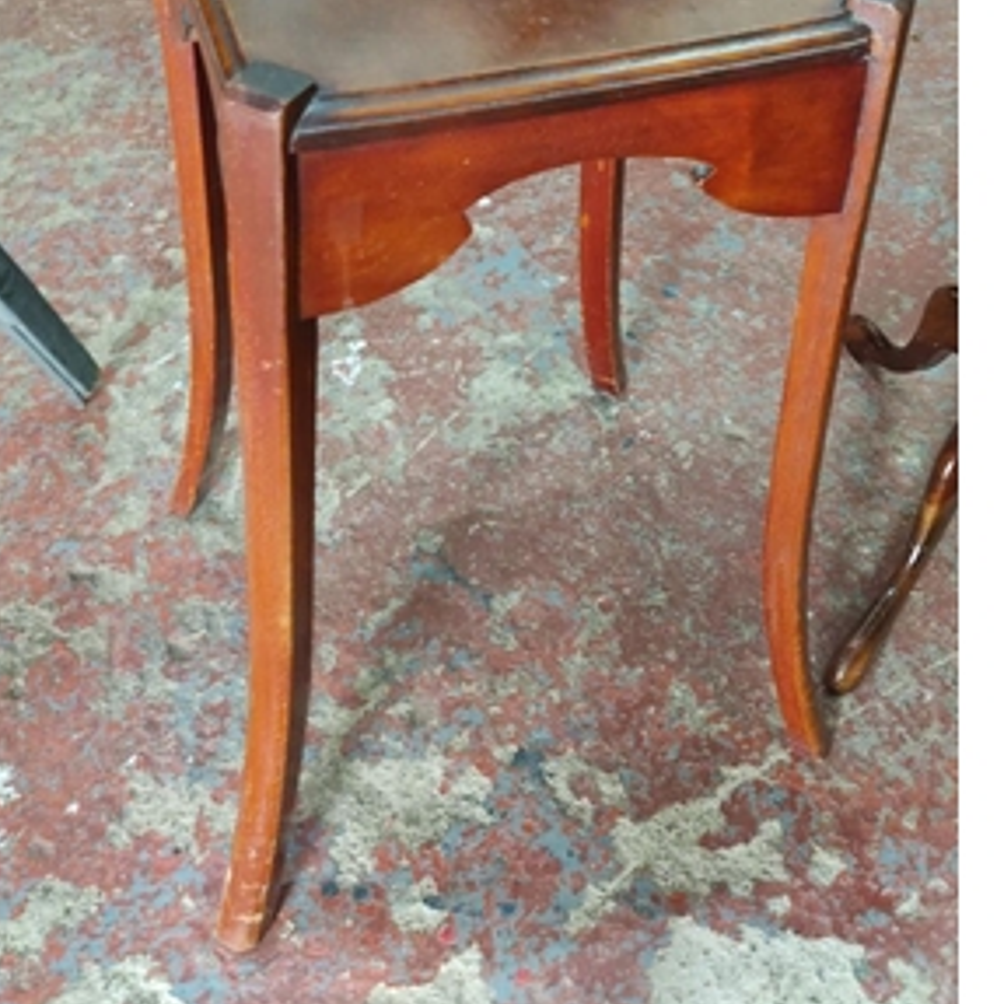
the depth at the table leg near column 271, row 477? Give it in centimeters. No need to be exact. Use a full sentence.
The camera is separated from the table leg near column 271, row 477 by 99cm.
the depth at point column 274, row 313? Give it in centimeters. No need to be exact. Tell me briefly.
The camera is separated from point column 274, row 313 by 95cm.
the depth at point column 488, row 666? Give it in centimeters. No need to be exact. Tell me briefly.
The camera is separated from point column 488, row 666 by 124cm.
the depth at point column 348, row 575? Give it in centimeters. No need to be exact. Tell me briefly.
The camera is separated from point column 348, row 575 by 130cm.
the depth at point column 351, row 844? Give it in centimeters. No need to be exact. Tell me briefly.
The camera is separated from point column 351, row 844 by 114cm.
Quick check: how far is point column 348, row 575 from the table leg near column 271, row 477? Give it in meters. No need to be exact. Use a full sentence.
As the crow flies, point column 348, row 575 to the table leg near column 271, row 477 is 0.32m.
